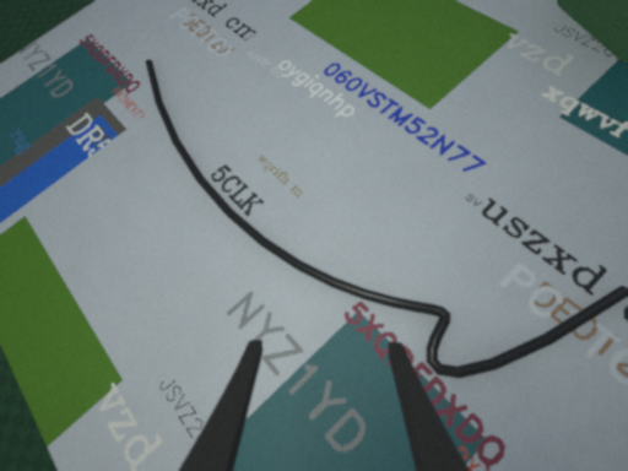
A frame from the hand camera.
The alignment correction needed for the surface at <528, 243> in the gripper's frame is 12.5 cm right and 0.5 cm up.
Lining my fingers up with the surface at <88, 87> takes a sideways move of 22.2 cm left.
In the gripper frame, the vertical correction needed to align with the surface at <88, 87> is 10.0 cm up.
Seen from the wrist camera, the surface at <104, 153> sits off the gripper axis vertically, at 4.7 cm up.
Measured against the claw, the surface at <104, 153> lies left.
